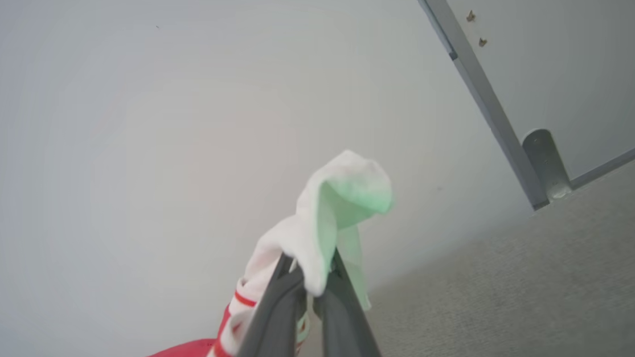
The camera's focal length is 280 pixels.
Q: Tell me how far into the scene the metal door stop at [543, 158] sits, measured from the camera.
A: 449 mm
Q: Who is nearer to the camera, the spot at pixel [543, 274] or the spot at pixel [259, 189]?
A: the spot at pixel [543, 274]
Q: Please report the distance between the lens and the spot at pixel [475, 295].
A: 278 mm
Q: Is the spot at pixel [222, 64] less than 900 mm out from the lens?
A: yes
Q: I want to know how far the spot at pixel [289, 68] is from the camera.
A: 369 mm
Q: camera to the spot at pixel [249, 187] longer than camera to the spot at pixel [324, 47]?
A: yes
